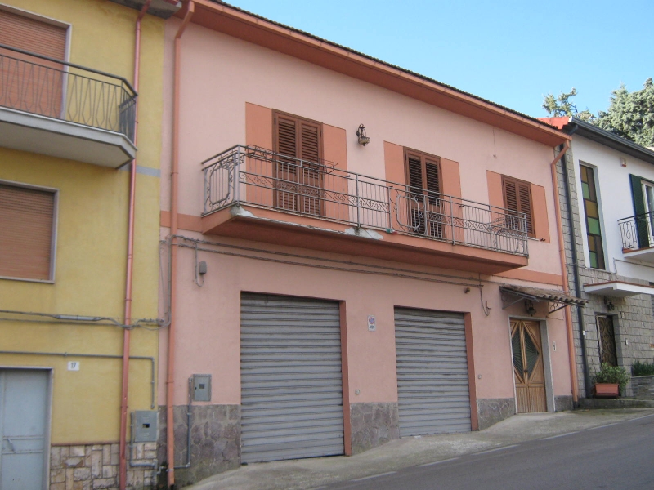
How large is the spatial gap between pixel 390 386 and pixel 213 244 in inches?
188

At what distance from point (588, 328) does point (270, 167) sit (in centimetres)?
1035

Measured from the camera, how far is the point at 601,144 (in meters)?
21.0

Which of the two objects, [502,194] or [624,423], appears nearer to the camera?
[624,423]

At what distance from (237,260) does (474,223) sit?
6318mm

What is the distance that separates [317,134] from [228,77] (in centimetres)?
220

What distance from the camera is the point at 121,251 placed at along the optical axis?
11.1m

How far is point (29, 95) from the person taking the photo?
10812 mm

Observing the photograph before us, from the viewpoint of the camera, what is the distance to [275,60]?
14062mm

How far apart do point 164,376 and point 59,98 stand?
465 cm

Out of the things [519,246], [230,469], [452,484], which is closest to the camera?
[452,484]

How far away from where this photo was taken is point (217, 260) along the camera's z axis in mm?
12297

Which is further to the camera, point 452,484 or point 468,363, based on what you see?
point 468,363

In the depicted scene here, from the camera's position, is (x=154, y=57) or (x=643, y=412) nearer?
(x=154, y=57)

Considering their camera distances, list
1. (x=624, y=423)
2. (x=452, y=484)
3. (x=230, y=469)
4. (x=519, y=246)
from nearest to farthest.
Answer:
1. (x=452, y=484)
2. (x=230, y=469)
3. (x=624, y=423)
4. (x=519, y=246)

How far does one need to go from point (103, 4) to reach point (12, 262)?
462 cm

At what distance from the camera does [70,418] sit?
1016 centimetres

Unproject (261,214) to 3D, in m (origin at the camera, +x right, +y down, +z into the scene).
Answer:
(-1.11, -0.52, 11.98)

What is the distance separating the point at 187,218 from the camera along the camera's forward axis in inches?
476

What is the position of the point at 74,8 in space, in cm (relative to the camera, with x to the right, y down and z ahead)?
(-410, -385, 1150)

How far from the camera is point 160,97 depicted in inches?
480

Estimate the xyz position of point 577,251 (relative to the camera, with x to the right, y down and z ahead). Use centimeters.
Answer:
(679, 19, 1919)

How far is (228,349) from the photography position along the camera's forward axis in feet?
39.6
